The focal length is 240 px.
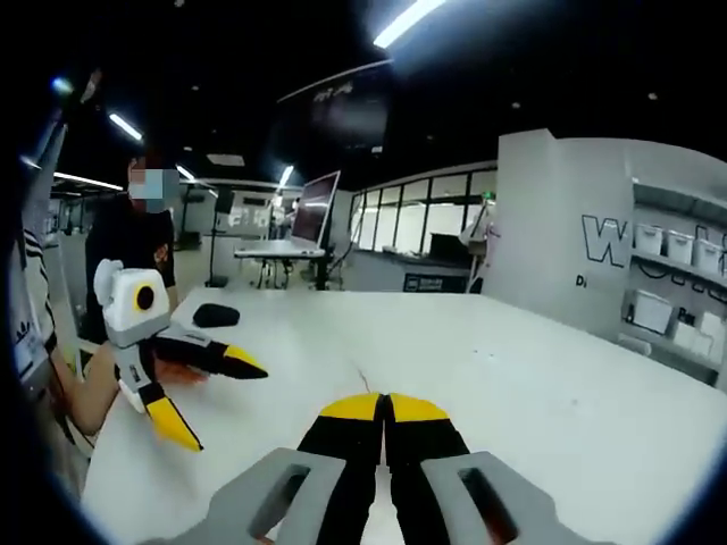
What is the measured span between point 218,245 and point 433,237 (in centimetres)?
385.8

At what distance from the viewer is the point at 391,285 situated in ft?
8.926

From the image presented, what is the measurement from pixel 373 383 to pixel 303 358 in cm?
11.9

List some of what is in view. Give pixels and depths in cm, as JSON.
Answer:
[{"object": "monitor", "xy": [316, 207], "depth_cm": 74.6}, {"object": "table", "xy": [569, 387], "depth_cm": 30.3}]

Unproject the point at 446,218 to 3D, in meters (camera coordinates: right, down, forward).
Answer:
(1.413, -1.318, 4.600)

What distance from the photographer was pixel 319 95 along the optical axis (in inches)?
25.30

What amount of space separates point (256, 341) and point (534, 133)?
374.9 centimetres

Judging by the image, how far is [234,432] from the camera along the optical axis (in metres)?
0.174

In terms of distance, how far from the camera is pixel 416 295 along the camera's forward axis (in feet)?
3.122

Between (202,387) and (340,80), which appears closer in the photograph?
(202,387)

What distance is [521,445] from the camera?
0.627 ft

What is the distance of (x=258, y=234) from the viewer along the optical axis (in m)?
4.515

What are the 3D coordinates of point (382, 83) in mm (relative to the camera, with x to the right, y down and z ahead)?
(15, -592, 527)

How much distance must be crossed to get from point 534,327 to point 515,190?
9.066 feet

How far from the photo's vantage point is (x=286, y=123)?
745mm

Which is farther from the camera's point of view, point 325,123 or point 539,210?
point 539,210

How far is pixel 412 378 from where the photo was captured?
341mm

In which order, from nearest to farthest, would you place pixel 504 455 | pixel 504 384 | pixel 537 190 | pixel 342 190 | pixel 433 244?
pixel 504 455
pixel 504 384
pixel 537 190
pixel 433 244
pixel 342 190
